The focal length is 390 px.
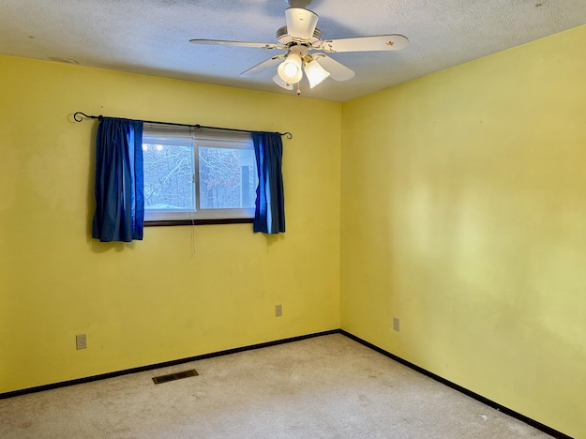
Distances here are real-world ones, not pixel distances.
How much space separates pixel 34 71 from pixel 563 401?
401 cm

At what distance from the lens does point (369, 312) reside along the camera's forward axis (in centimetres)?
374

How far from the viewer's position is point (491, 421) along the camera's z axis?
8.09 ft

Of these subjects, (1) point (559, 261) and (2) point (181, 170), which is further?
(2) point (181, 170)

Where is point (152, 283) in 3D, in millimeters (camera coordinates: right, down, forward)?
(-1148, 525, 3214)

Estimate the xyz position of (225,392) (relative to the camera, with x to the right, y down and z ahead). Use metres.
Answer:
(-0.49, 1.26, 2.85)

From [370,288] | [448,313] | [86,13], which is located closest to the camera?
[86,13]

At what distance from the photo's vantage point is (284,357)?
3477 millimetres

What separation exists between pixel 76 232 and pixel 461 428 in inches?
116

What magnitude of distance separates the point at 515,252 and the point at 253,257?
212 centimetres

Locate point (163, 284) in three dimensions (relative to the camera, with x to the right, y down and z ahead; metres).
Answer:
(-1.07, 0.54, 3.26)

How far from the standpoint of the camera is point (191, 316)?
338 centimetres

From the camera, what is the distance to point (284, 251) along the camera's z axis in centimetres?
380

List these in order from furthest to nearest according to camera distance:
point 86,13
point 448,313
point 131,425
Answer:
1. point 448,313
2. point 131,425
3. point 86,13

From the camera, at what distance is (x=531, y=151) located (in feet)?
7.87

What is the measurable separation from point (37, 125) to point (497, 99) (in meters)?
3.17

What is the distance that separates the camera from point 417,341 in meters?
3.22

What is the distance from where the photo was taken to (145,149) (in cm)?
318

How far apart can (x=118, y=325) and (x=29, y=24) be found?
83.7 inches

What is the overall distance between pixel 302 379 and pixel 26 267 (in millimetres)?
2178

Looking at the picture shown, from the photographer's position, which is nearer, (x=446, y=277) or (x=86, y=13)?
(x=86, y=13)

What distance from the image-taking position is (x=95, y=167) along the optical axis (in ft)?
9.76

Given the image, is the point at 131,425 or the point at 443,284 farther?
the point at 443,284
